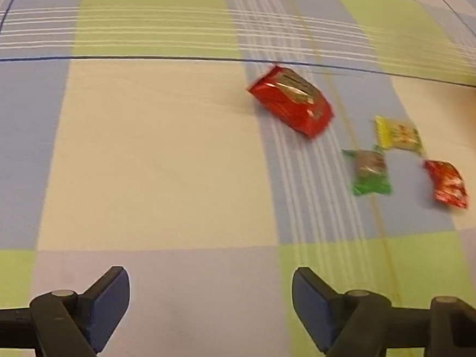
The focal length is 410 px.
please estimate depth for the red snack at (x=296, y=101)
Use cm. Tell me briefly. Depth: 28.6 cm.
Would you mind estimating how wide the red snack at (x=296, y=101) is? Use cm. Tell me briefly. 3.4 cm
